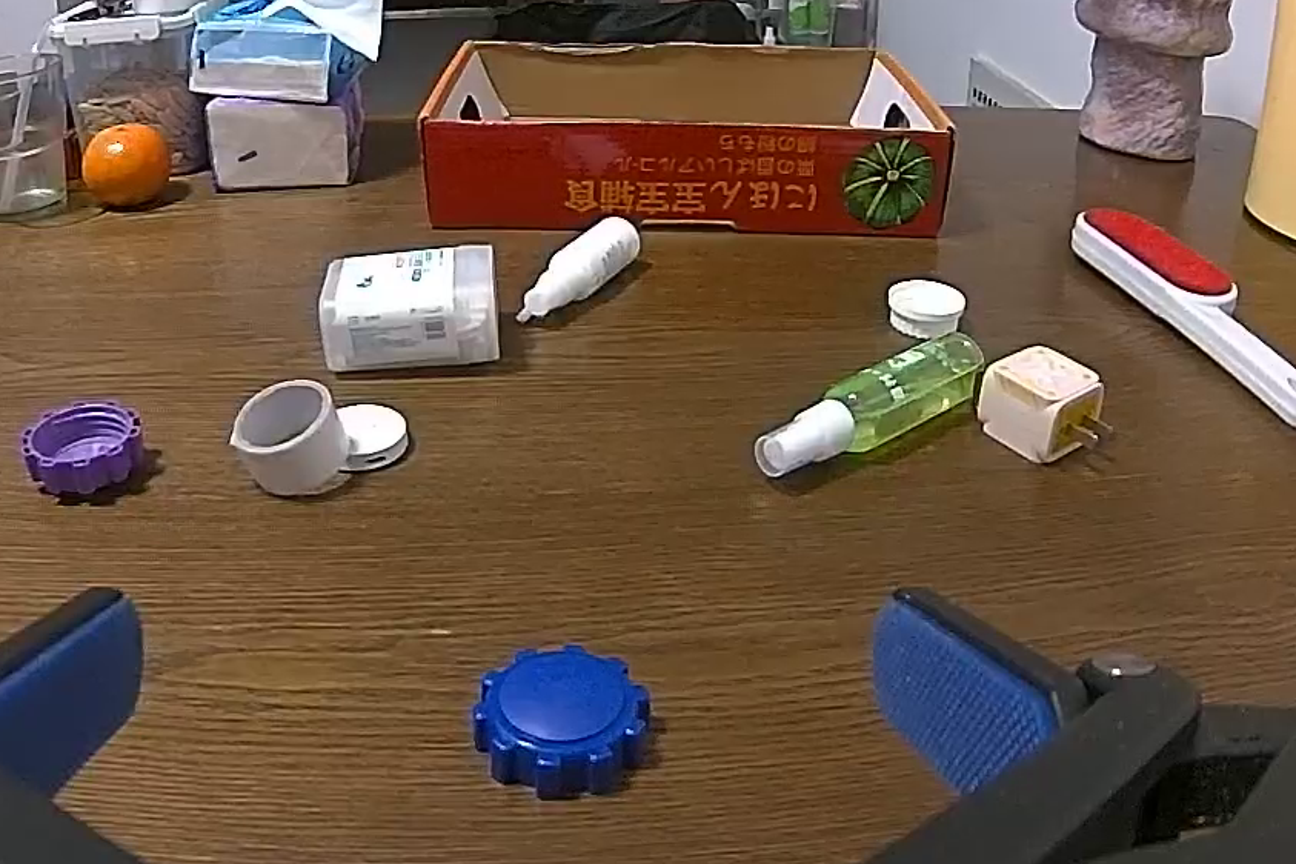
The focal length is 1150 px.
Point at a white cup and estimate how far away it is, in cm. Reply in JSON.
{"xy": [292, 435], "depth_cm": 48.2}
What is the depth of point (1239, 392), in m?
0.509
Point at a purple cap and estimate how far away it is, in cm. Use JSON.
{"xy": [82, 446], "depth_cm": 48.2}
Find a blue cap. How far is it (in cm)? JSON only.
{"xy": [561, 720], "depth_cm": 32.7}
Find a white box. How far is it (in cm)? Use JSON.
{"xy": [408, 305], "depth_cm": 54.0}
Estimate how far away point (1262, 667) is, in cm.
33.9
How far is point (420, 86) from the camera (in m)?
3.884
